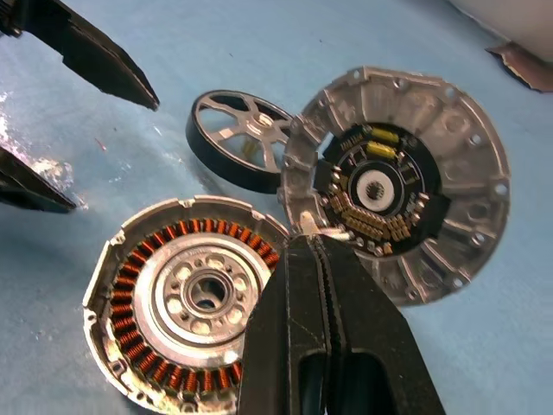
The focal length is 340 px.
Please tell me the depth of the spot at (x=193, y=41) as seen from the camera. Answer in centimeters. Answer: 30.1cm.
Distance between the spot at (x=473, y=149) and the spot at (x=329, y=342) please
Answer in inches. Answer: 3.3in.
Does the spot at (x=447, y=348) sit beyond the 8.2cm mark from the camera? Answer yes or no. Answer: Yes.
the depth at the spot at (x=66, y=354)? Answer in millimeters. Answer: 148mm.
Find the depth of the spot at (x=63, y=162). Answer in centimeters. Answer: 20.2cm.
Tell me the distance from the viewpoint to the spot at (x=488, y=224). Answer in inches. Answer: 4.4in.
